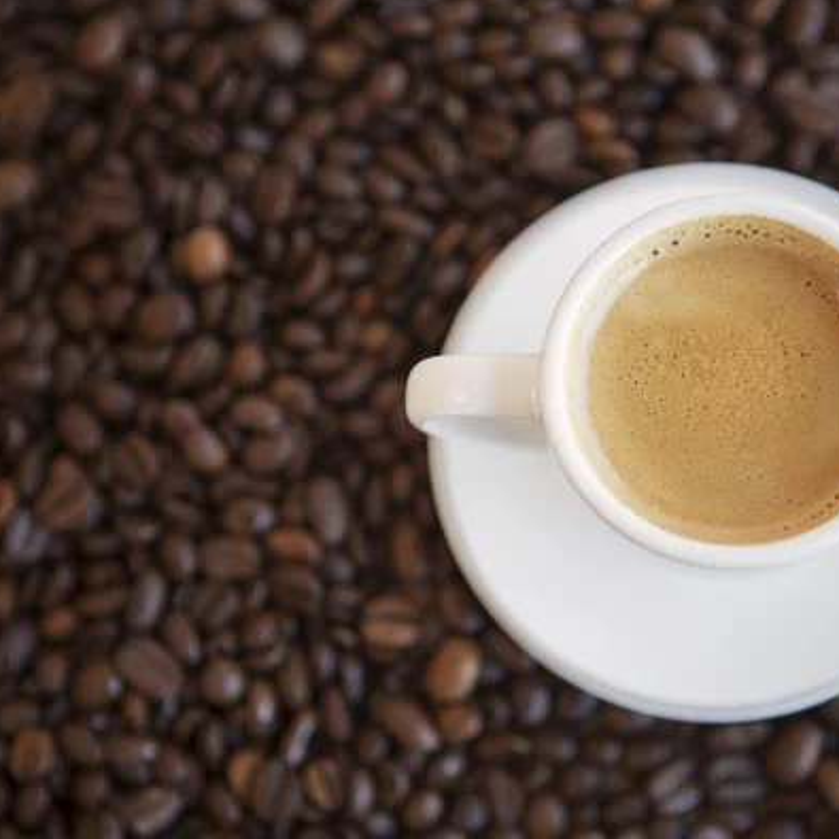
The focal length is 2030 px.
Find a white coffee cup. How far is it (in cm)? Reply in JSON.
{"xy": [568, 360], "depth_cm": 33.9}
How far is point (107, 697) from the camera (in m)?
0.43
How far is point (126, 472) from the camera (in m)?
0.43
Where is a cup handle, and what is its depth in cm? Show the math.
Position in the image: (474, 396)
Edges: (406, 400), (538, 389)
Apparent size = sqrt((538 - 406)^2 + (400 - 389)^2) = 132 px
Physical size: about 2.2 cm
Distance = focal length * physical size / apparent size = 2030 * 2.2 / 132 = 33.8 cm
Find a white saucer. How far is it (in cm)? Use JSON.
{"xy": [668, 602], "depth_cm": 38.7}
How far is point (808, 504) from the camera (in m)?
0.35
